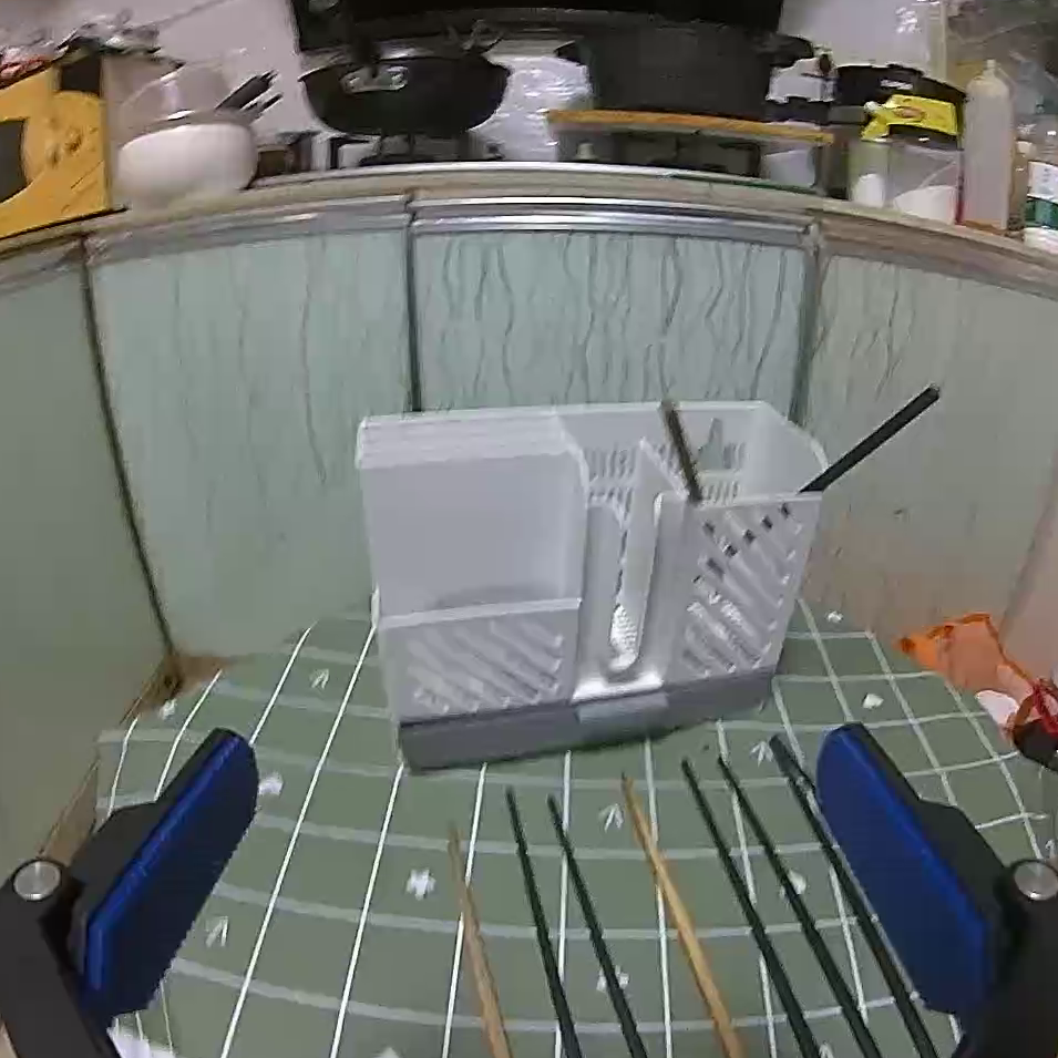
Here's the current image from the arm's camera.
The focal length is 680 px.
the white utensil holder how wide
~236 millimeters
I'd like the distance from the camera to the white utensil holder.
~345 millimeters
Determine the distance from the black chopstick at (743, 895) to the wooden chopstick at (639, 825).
~70 millimeters
